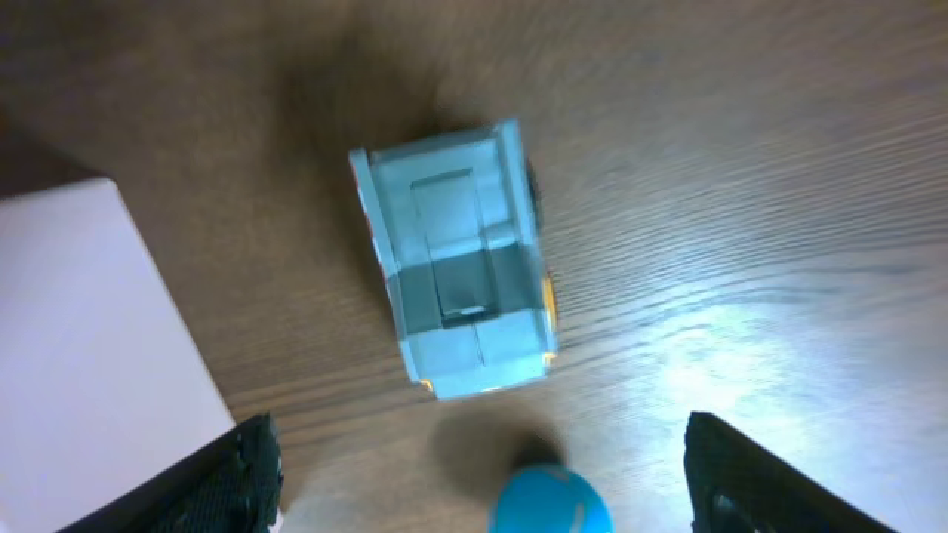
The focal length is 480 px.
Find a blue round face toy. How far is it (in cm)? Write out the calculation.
Position in the image: (548, 502)
Endpoints: (499, 498), (600, 498)
Span in the image = 600 - 499 = 101 px
Actual span ≈ 4.5 cm
Distance from the camera = focal length · actual span / span in the image = 480 · 4.5 / 101 = 21.4 cm
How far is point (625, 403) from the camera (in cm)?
24.0
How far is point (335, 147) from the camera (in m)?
0.191
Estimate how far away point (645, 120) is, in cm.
19.6
